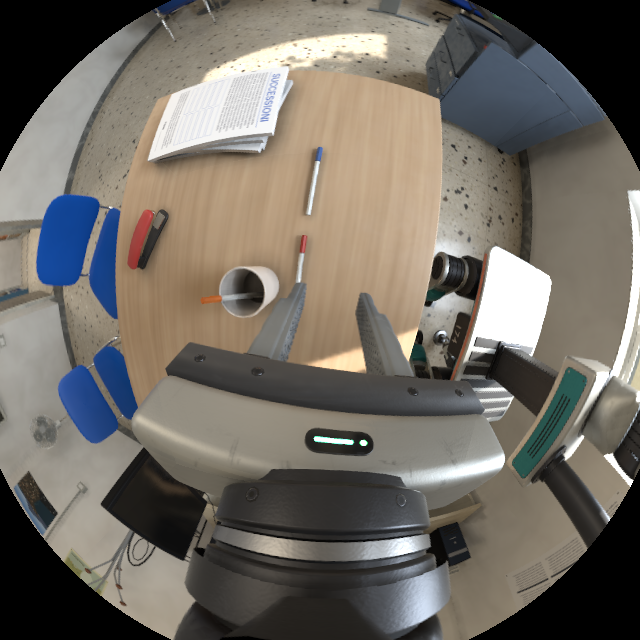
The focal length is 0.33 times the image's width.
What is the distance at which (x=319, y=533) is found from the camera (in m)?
0.025

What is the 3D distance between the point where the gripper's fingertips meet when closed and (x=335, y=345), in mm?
217

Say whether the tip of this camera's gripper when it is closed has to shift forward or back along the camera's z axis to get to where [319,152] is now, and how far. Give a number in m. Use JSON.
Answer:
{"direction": "forward", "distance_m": 0.097}

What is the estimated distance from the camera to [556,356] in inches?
25.63

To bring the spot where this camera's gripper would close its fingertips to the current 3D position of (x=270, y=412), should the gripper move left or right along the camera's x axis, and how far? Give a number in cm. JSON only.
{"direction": "left", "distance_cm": 2.6}

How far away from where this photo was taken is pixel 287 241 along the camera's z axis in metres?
0.361

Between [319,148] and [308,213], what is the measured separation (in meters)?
0.135

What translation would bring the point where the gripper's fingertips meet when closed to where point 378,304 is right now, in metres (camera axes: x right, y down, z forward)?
(0.098, -0.008, 0.181)

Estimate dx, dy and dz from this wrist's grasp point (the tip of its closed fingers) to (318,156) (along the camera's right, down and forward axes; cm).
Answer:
(-1.4, -27.6, 9.9)

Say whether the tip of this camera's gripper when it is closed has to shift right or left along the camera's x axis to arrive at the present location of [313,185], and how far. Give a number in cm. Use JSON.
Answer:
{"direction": "left", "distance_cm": 2.3}

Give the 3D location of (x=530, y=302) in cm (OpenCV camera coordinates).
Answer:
(64.1, -5.3, 41.9)

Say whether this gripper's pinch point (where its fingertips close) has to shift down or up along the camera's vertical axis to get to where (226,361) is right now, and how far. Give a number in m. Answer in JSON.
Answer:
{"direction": "down", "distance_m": 0.036}

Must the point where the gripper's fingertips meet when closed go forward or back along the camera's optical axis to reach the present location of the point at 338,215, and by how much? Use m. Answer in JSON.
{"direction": "forward", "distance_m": 0.139}

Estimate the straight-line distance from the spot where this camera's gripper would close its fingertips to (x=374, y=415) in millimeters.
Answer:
154

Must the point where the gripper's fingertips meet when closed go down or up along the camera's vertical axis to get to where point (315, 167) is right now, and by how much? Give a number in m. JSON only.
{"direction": "up", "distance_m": 0.253}

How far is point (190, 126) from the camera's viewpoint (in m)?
0.245

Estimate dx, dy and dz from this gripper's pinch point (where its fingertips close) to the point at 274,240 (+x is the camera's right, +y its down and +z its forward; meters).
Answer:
(-0.094, -0.123, 0.153)

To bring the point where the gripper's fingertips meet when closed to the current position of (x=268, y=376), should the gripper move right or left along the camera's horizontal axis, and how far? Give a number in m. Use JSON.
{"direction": "left", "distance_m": 0.029}
